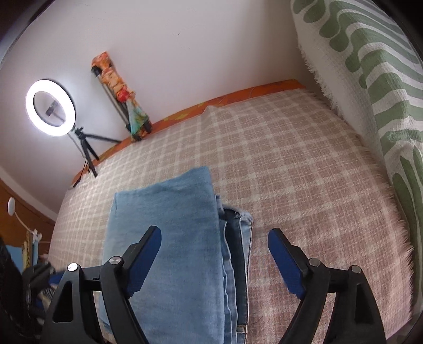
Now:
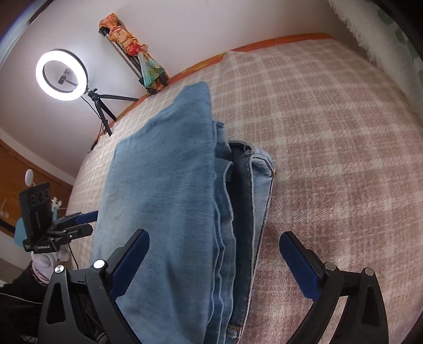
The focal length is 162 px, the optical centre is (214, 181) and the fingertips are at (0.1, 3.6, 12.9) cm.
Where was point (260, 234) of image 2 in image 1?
[247, 264]
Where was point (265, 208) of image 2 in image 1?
[249, 247]
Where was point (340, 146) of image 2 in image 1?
[299, 198]
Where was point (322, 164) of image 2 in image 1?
[286, 212]
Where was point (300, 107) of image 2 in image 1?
[270, 167]
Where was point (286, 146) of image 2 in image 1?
[260, 202]
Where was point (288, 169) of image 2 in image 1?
[262, 219]
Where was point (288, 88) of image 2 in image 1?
[261, 149]
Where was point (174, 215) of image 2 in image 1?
[191, 259]
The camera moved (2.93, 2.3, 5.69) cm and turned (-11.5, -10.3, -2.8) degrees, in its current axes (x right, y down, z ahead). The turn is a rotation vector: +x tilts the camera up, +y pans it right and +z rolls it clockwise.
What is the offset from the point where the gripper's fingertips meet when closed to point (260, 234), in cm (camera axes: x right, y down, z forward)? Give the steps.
In image 1: (247, 264)
Lens distortion: large, but it mostly cancels out here
With the camera's turn undone = (247, 264) rotated by (11.5, 10.3, 2.8) degrees = (272, 231)
Parallax in x = 272 - 260 = 12 px
Pixels from centre = 272 - 214 = 58 px
Depth = (focal length · move right - pixels from centre · move ahead) / parallax = (162 · 2.93 - 58 · 5.69) / 12 = (474.66 - 330.02) / 12 = 144.64 / 12 = 12.1 cm
Right of the camera ≈ 3.6 cm
Down from the camera ≈ 4.3 cm
Offset = (right, down, depth) - fingertips = (3.6, 4.3, 12.1) - (0.1, 3.6, 12.9) = (3.5, 0.7, -0.8) cm
If I closed now, would that point be between the fingertips? maybe
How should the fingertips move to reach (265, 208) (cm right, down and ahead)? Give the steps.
In image 1: (249, 247)
Lens distortion: small
With the camera's turn undone = (249, 247) rotated by (11.5, 10.3, 2.8) degrees = (275, 216)
Parallax in x = 275 - 265 = 10 px
Pixels from centre = 275 - 214 = 61 px
Depth = (focal length · move right - pixels from centre · move ahead) / parallax = (162 · 2.93 - 61 · 5.69) / 10 = (474.66 - 347.09) / 10 = 127.57 / 10 = 12.8 cm
Right of the camera ≈ 4.2 cm
Down from the camera ≈ 2.2 cm
Offset = (right, down, depth) - fingertips = (4.2, 2.2, 12.8) - (0.1, 3.6, 12.9) = (4.1, -1.4, -0.1) cm
If I closed now, would that point be between the fingertips? maybe
